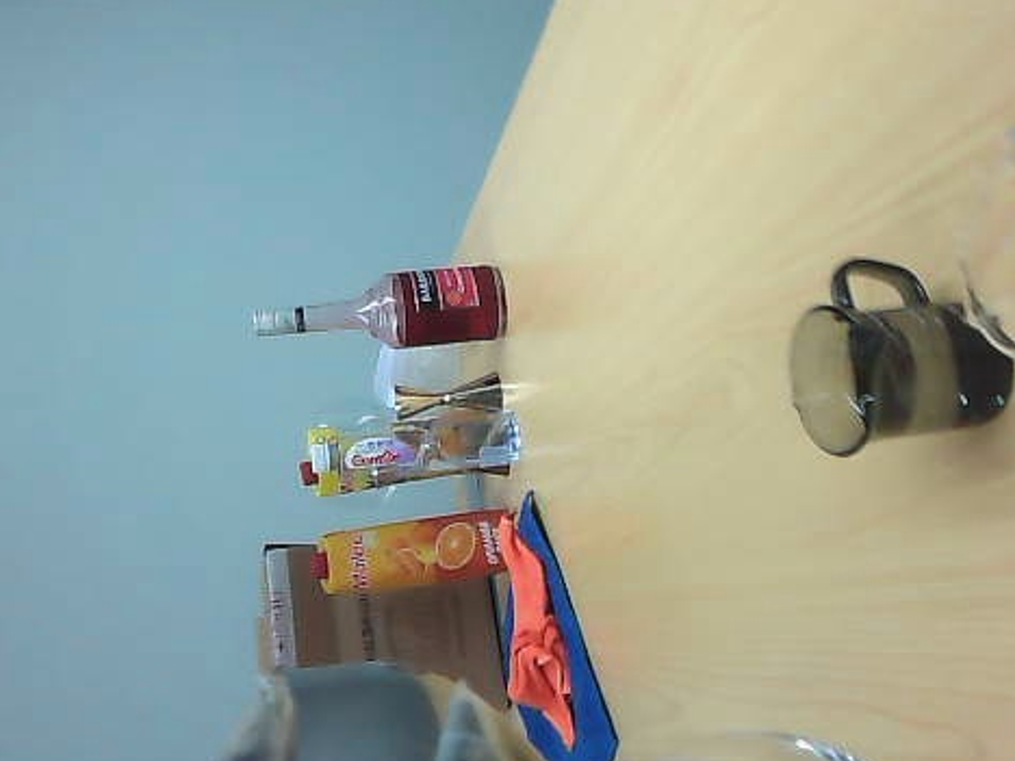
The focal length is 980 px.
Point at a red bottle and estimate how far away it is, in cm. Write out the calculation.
Position in the image: (408, 306)
Edge pixels: (254, 325), (504, 300)
Size in pixels = √((504 − 254)² + (325 − 300)²) = 251 px
Real size ≈ 28.9 cm
Distance from the camera = focal length × real size / size in pixels = 980 × 28.9 / 251 = 112.8 cm
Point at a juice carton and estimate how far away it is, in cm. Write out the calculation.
Position in the image: (408, 553)
Edge pixels: (410, 520), (420, 586)
Size in pixels = √((420 − 410)² + (586 − 520)²) = 67 px
Real size ≈ 8.1 cm
Distance from the camera = focal length × real size / size in pixels = 980 × 8.1 / 67 = 118.5 cm
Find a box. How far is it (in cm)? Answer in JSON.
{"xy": [387, 625], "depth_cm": 132.4}
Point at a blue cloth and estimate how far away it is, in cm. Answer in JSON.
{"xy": [573, 625], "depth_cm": 100.1}
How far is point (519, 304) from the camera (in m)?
1.082
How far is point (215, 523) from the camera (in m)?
2.228
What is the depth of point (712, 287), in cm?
61.3
